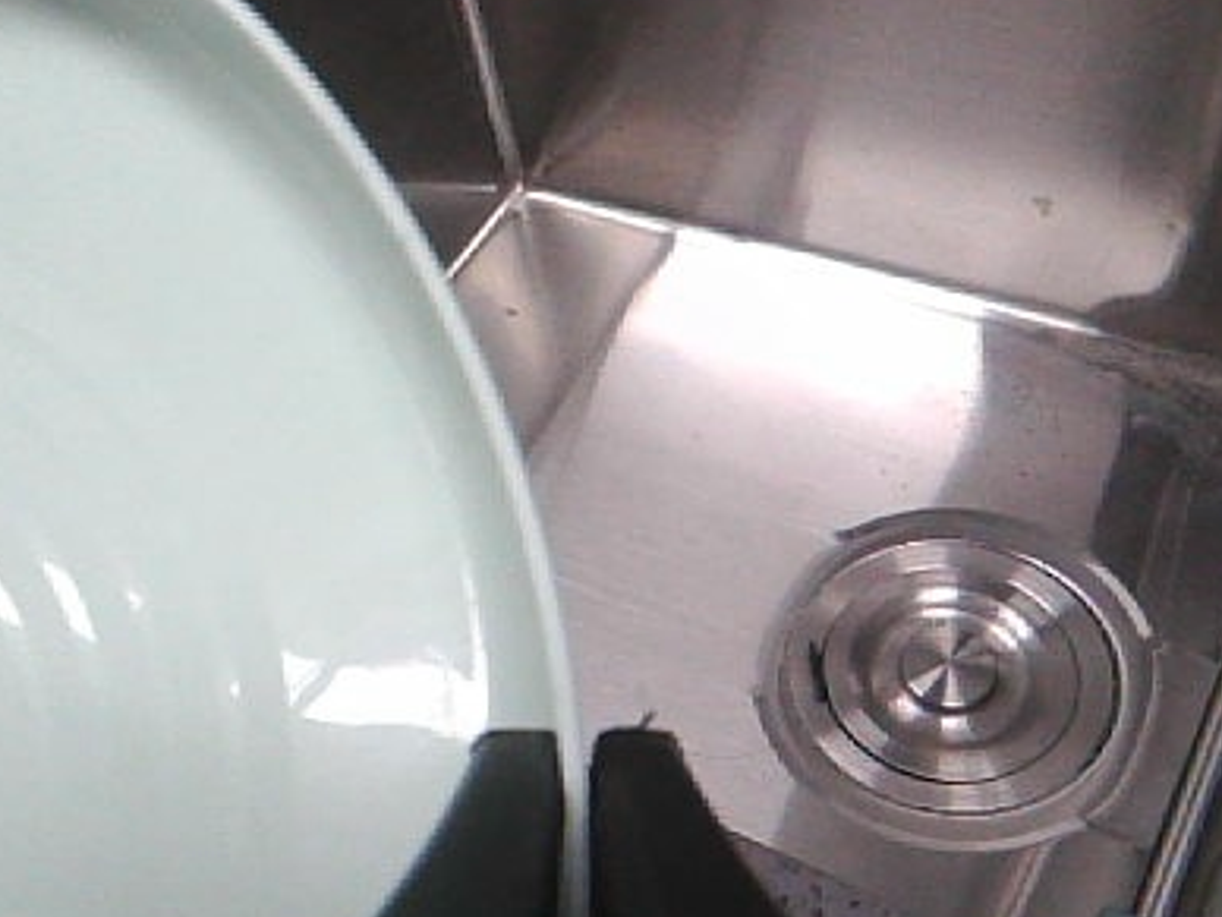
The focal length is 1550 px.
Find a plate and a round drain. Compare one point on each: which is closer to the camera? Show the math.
Plate: at (61, 575), depth ≈ 15.9 cm
Round drain: at (955, 663), depth ≈ 55.0 cm
Compare the depths: 15.9 < 55.0
Closer: plate
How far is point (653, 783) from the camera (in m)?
0.10
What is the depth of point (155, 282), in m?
0.16
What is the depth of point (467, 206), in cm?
70.1
